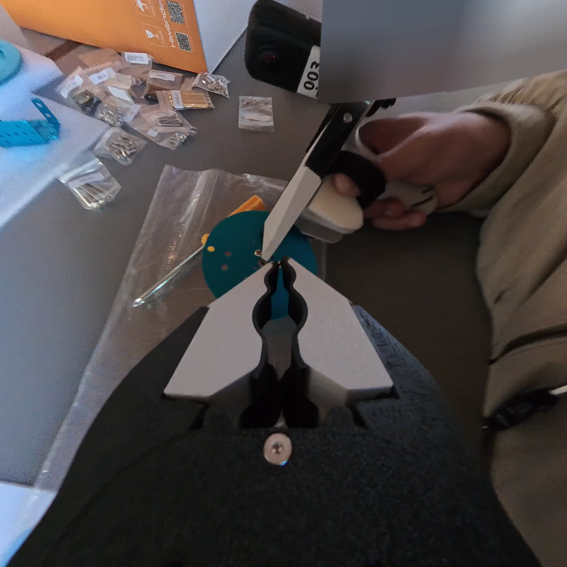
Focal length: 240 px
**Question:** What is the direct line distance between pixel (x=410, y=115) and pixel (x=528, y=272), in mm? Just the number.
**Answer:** 147

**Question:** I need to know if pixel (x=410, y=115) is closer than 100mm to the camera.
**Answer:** no

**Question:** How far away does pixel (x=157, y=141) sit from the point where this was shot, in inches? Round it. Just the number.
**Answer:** 10

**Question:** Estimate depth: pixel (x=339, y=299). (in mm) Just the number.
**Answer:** 99

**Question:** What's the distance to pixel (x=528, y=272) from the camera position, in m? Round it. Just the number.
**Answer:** 0.18

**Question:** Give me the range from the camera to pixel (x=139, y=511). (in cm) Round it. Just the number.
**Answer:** 4

